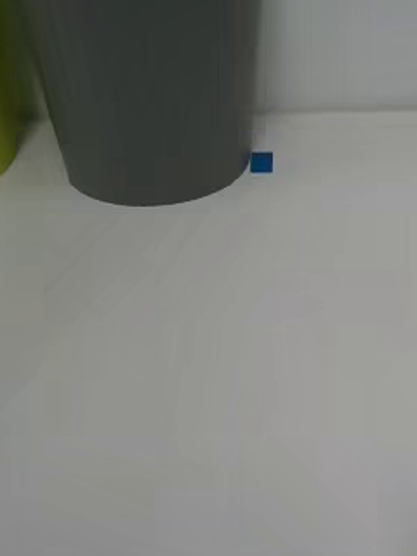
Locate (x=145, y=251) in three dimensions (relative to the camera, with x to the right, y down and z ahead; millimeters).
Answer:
(-45, -20, 493)

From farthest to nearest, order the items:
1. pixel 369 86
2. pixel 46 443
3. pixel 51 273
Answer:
pixel 369 86, pixel 51 273, pixel 46 443

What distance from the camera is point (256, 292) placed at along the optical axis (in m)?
0.439

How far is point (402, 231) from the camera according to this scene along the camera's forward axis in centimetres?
47.6

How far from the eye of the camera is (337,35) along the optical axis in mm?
610

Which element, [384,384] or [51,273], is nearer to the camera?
[384,384]

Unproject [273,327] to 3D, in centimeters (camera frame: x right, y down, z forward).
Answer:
(3.9, 2.9, 41.1)

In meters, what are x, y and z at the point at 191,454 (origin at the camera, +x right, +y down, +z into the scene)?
(-0.008, 0.085, 0.343)

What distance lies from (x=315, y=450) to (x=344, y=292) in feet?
0.408

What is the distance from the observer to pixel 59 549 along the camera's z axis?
0.312 m

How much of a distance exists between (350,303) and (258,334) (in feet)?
0.201

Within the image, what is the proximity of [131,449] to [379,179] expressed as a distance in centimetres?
30.6

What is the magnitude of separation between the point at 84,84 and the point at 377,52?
28.6 cm

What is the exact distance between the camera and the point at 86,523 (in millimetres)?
320

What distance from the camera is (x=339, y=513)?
1.002 feet

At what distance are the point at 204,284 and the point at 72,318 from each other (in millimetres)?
87

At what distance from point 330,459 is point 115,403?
0.392 ft

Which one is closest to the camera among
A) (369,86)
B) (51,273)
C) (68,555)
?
(68,555)

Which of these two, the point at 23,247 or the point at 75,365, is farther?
the point at 23,247

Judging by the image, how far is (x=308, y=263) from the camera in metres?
0.460

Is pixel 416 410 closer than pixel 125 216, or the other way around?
pixel 416 410

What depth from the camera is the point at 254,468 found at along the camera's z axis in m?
0.331

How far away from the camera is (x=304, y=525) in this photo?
0.303 m
